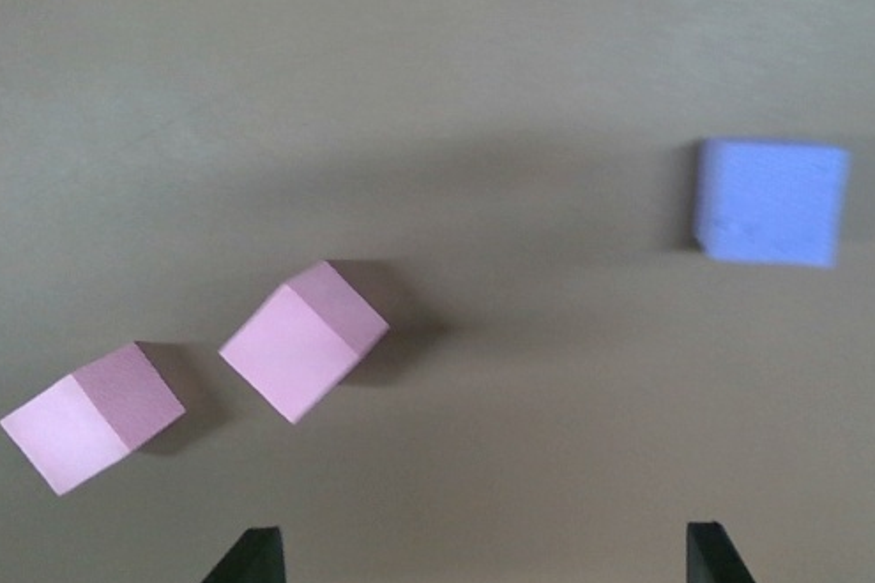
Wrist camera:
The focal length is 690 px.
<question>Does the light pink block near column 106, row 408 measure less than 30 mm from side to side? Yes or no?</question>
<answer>no</answer>
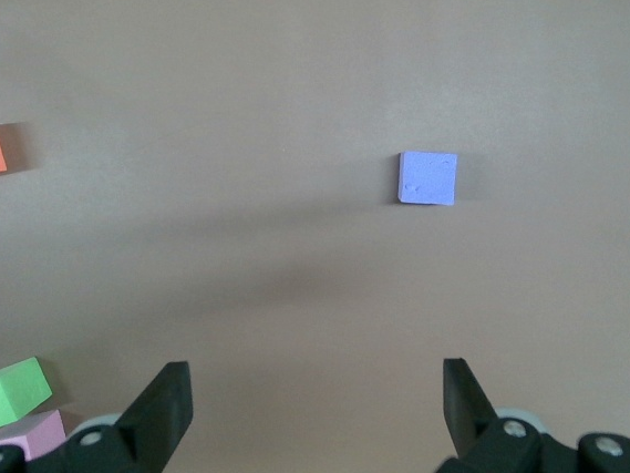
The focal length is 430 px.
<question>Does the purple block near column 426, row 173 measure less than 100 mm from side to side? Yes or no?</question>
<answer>yes</answer>
